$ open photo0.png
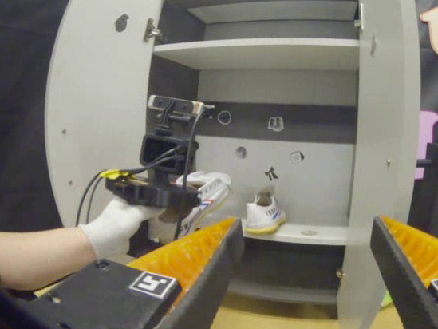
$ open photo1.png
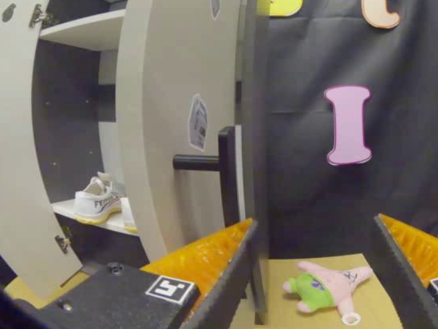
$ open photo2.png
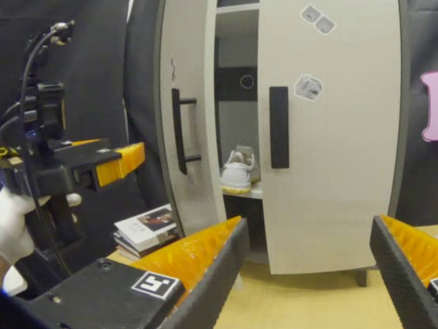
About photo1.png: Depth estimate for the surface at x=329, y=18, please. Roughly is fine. 0.67 m
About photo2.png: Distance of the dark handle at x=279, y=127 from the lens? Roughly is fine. 0.38 m
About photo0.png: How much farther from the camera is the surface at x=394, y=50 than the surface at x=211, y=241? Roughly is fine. 0.03 m
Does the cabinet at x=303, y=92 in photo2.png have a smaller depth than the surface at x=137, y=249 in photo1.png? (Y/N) Y
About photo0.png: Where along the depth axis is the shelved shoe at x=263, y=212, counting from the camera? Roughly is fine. 0.51 m
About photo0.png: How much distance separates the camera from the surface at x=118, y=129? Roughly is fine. 0.51 m
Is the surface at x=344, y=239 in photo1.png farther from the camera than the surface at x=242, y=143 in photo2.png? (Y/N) Y
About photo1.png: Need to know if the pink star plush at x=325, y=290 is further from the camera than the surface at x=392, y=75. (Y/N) N
